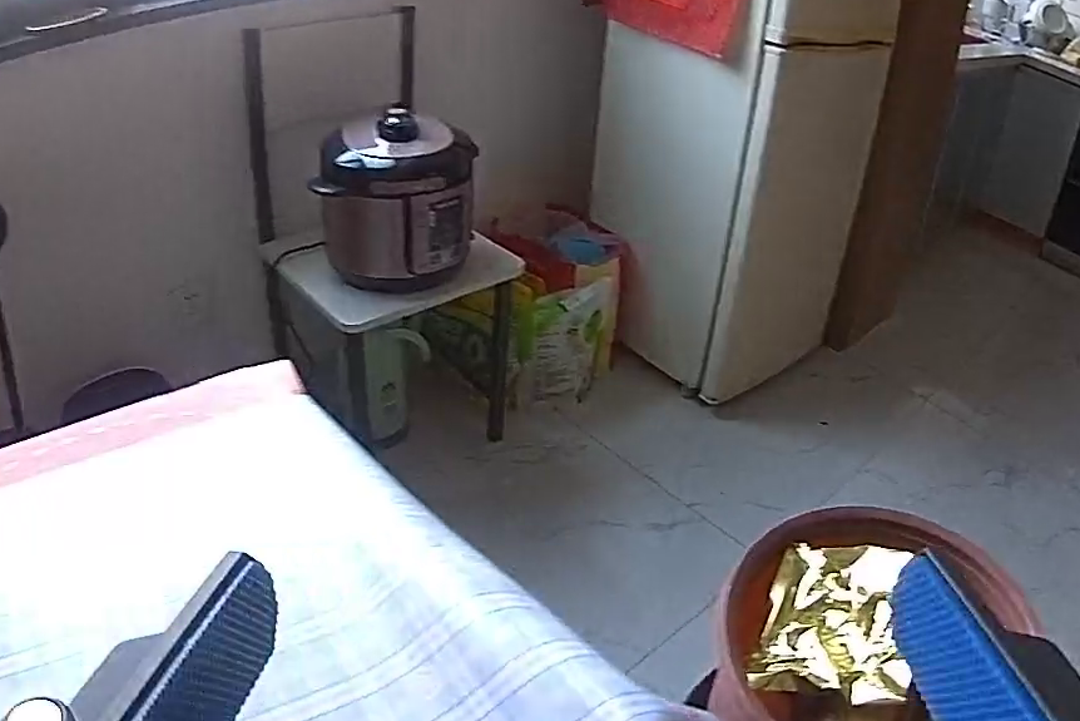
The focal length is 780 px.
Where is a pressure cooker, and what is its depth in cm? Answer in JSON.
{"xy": [394, 184], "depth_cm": 118.1}
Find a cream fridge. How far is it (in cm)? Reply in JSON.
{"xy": [727, 173], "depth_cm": 152.2}
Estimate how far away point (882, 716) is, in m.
0.446
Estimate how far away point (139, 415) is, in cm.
55.7
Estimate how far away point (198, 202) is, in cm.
131.6
